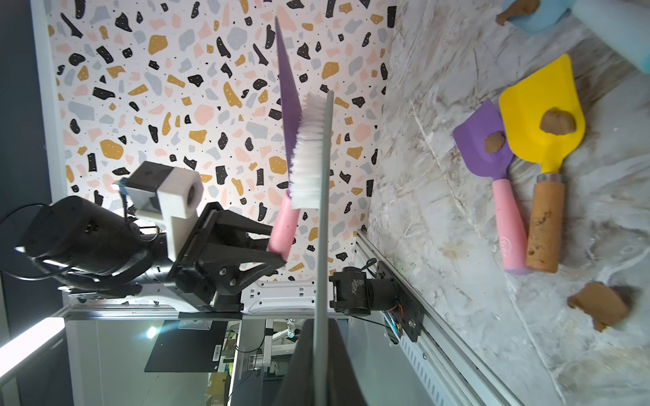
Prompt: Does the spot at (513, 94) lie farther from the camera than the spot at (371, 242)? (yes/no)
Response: no

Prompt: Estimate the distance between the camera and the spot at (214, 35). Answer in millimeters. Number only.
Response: 659

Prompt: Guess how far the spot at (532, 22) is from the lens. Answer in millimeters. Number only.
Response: 256

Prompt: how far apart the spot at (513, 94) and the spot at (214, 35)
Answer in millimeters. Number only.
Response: 741

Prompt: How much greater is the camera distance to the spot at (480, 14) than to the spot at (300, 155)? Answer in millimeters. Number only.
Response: 220

